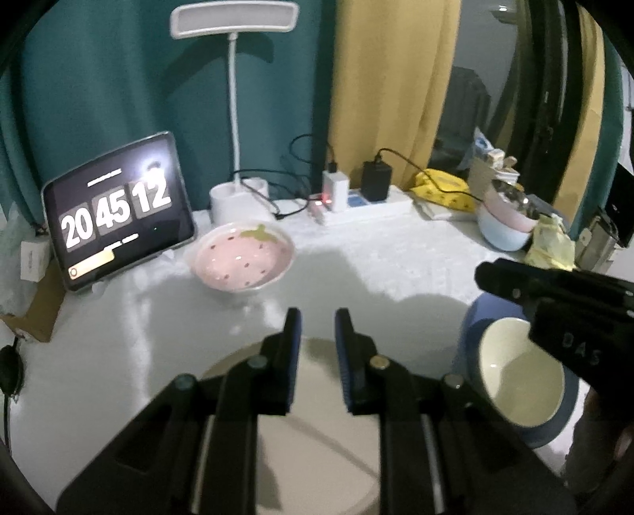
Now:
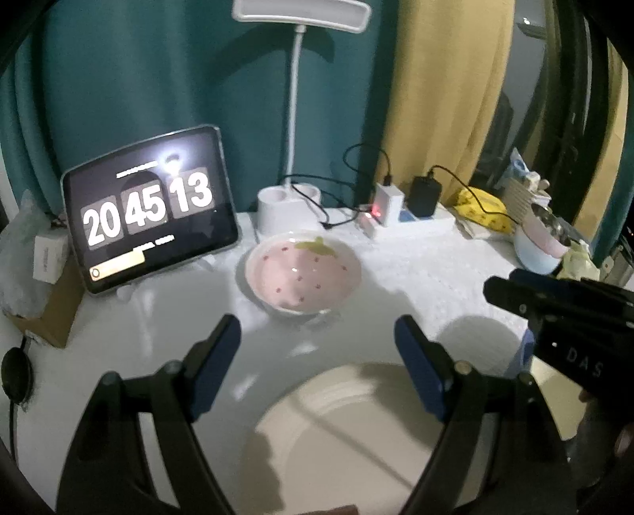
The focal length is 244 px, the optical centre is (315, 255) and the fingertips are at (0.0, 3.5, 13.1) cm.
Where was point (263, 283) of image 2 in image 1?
[211, 271]
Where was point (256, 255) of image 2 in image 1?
[202, 245]
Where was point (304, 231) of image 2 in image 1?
[249, 221]
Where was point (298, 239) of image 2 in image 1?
[242, 229]
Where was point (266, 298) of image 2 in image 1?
[215, 284]
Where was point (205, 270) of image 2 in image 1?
[165, 263]
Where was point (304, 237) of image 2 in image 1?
[247, 226]
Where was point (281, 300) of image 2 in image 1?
[228, 285]
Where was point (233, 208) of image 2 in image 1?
[189, 205]
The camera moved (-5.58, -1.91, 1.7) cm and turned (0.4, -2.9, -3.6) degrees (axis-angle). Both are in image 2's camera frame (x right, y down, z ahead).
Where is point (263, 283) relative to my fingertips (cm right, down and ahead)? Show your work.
Same point in image 1: (211, 271)
Lens distortion: too large to triangulate
Depth by eye ≈ 26.8 cm
Right of the camera = (x - centre x) × depth / focal length = (263 - 315) × 26.8 / 244 = -5.7 cm
Down from the camera = (y - centre y) × depth / focal length = (283 - 255) × 26.8 / 244 = 3.1 cm
From the fingertips = (right, down, depth) - fingertips = (-5.7, 3.1, 26.8) - (0.0, 3.5, 13.1) = (-5.7, -0.4, 13.7) cm
Is that point where the fingertips would close? no
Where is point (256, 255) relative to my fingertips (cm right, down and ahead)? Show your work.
Same point in image 1: (202, 245)
Lens distortion: too large to triangulate
Depth by eye ≈ 26.2 cm
Right of the camera ≈ -6.5 cm
Down from the camera ≈ 0.0 cm
From the fingertips = (right, down, depth) - fingertips = (-6.5, 0.0, 26.2) - (0.0, 3.5, 13.1) = (-6.5, -3.5, 13.1) cm
Is that point where the fingertips would close? no
